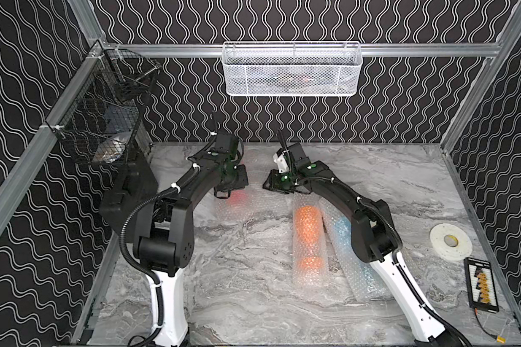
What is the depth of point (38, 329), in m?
0.71
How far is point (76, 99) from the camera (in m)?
0.79
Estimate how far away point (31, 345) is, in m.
0.69
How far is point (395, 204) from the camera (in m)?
1.06
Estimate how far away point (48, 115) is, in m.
0.74
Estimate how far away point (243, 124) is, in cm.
120.7
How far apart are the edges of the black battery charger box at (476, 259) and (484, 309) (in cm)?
13.8
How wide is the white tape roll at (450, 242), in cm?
12.7
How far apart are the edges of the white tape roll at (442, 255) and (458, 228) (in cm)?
10.6
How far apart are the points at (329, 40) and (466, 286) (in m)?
0.81
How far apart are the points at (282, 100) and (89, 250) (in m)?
0.78
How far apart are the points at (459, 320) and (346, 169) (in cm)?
57.1
